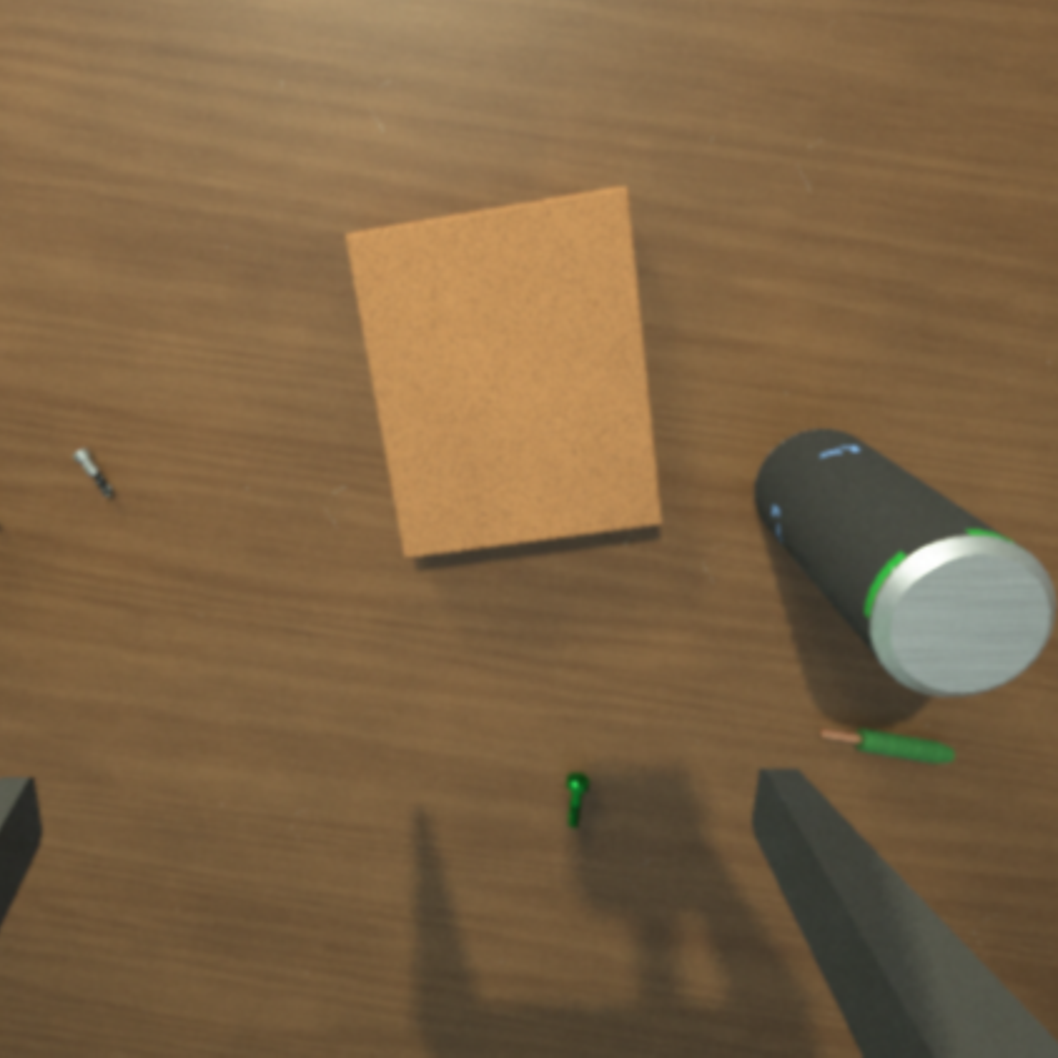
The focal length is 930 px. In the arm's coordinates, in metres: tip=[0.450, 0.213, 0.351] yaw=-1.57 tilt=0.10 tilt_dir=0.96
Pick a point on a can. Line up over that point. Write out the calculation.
Can: at (906, 565)
Going straight down, the gripper lands at: (453, 385)
Error right in the picture ≈ 0.136 m
Error up in the picture ≈ -0.031 m
Picture right, in the arm's axes = (cos(yaw), sin(yaw)) = (cos(-1.57), sin(-1.57)) = (0.001, -1.000)
Picture up, in the arm's axes = (-sin(yaw), cos(yaw)) = (1.000, 0.001)
Move = error right × picture right + error up × picture up = 0.136 × (0.001, -1.000) + (-0.031) × (1.000, 0.001) = (-0.031, -0.136) m
New position = tip + move = (0.450, 0.213) + (-0.031, -0.136) = (0.419, 0.077) m
Length of the move = √((-0.031)² + (-0.136)²) = 0.139 m
Lined up before moving (within 0.02 m)? 0.139 ≥ 0.02, so no
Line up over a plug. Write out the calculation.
Plug: at (896, 745)
Going straight down, the gripper lands at: (453, 385)
Error right in the picture ≈ 0.203 m
Error up in the picture ≈ -0.169 m
Picture right, in the arm's axes = (cos(yaw), sin(yaw)) = (cos(-1.57), sin(-1.57)) = (0.001, -1.000)
Picture up, in the arm's axes = (-sin(yaw), cos(yaw)) = (1.000, 0.001)
Move = error right × picture right + error up × picture up = 0.203 × (0.001, -1.000) + (-0.169) × (1.000, 0.001) = (-0.169, -0.203) m
New position = tip + move = (0.450, 0.213) + (-0.169, -0.203) = (0.281, 0.010) m
Length of the move = √((-0.169)² + (-0.203)²) = 0.264 m
Lined up before moving (within 0.02 m)? 0.264 ≥ 0.02, so no
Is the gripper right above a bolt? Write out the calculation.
Bolt: at (94, 470)
Going straight down, the gripper lands at: (453, 385)
Error right in the picture ≈ -0.162 m
Error up in the picture ≈ -0.046 m
Picture right, in the arm's axes = (cos(yaw), sin(yaw)) = (cos(-1.57), sin(-1.57)) = (0.001, -1.000)
Picture up, in the arm's axes = (-sin(yaw), cos(yaw)) = (1.000, 0.001)
Move = error right × picture right + error up × picture up = -0.162 × (0.001, -1.000) + (-0.046) × (1.000, 0.001) = (-0.046, 0.162) m
New position = tip + move = (0.450, 0.213) + (-0.046, 0.162) = (0.404, 0.375) m
Length of the move = √((-0.046)² + 0.162²) = 0.168 m
Lined up (within 0.02 m)? 0.168 ≥ 0.02, so no
